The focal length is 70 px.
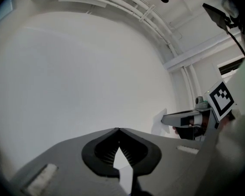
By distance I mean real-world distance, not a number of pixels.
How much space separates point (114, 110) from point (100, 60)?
0.38 metres

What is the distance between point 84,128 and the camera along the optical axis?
0.987 ft

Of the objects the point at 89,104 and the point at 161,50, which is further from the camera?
the point at 161,50

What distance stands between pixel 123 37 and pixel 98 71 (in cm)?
67.1

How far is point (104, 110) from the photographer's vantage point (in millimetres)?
380

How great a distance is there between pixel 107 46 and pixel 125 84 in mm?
389

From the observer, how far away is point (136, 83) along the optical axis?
22.77 inches

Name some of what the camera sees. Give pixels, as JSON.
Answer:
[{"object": "wipe", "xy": [159, 122]}]

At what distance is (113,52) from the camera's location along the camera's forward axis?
51.2cm

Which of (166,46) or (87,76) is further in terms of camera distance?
(166,46)

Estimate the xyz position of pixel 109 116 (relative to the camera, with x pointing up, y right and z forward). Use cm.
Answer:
(-11.7, -8.2, 38.8)

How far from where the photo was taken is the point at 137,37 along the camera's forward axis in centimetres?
86.5

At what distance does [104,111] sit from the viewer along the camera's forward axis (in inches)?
14.94

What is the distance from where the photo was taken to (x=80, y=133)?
28.3 cm

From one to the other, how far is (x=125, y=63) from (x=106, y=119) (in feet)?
1.65

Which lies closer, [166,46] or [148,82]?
[148,82]

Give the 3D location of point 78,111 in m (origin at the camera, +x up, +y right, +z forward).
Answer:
(-0.077, -0.231, 0.301)

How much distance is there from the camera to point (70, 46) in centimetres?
31.3
